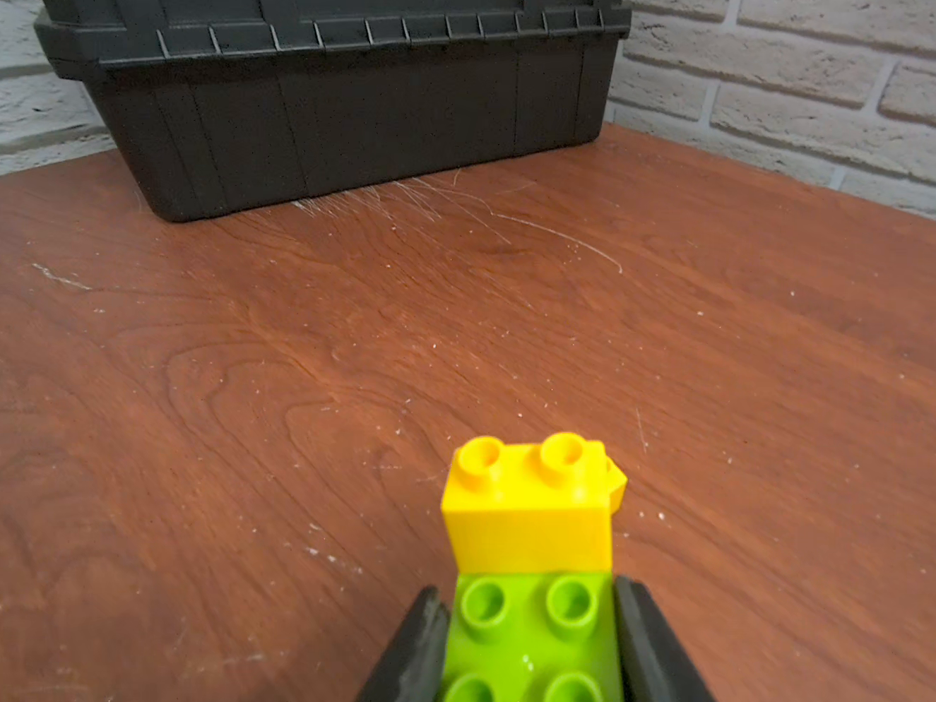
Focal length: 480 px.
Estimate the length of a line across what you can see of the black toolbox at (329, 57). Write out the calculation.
True span ≈ 39.6 cm
Edge pixels: (48, 57), (613, 57)
Span in pixels = 613 - 48 = 565 px
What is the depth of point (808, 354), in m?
0.270
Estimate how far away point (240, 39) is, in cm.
28.2
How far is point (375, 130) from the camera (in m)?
0.360
